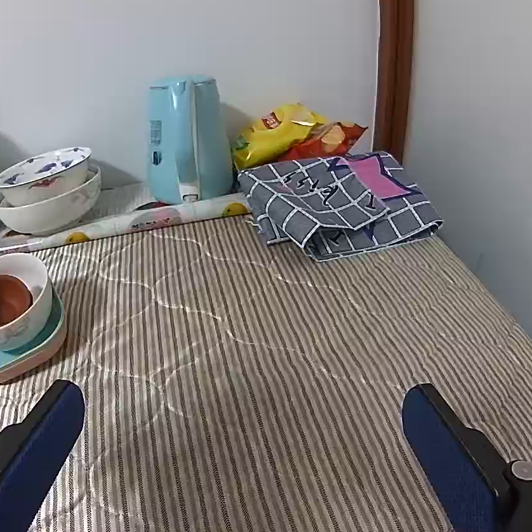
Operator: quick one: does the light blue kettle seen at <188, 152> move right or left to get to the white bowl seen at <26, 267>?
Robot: left
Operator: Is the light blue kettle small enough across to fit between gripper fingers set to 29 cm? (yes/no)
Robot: yes
